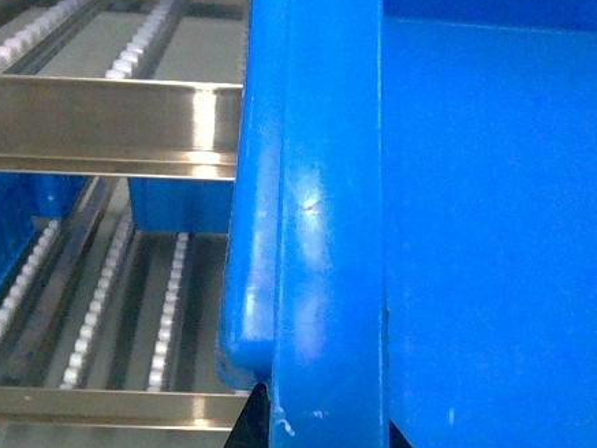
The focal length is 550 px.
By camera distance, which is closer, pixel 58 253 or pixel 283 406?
pixel 283 406

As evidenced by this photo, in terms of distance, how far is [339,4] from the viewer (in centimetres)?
8.9

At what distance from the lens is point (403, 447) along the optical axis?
0.262 feet

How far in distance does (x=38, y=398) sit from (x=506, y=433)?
0.876 metres

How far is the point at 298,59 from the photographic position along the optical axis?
0.086 m

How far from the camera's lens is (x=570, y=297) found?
25.2 centimetres

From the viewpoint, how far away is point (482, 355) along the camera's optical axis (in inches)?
9.23

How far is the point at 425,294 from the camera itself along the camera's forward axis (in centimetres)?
24.2

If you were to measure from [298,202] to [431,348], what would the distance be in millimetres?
173

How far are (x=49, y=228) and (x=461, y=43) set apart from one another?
1.170 meters

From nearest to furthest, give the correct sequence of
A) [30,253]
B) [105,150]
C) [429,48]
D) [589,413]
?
[589,413] → [429,48] → [105,150] → [30,253]

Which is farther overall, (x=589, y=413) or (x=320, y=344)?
(x=589, y=413)

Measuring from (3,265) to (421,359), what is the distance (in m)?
1.075

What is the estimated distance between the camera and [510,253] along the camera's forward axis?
0.255 m

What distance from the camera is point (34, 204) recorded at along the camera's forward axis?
4.050 ft

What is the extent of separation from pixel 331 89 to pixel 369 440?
0.050m

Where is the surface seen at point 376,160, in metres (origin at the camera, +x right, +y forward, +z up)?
(0.011, 0.081, 0.009)

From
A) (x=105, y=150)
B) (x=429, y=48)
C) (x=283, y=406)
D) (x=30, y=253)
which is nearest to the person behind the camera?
(x=283, y=406)

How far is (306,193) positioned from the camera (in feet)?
0.258

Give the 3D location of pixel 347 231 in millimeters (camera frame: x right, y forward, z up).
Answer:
(7, 77, -1)

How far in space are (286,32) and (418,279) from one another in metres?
0.175

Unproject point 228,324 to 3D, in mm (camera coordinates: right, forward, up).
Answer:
(-9, 73, -14)

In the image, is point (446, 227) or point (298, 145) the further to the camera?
point (446, 227)
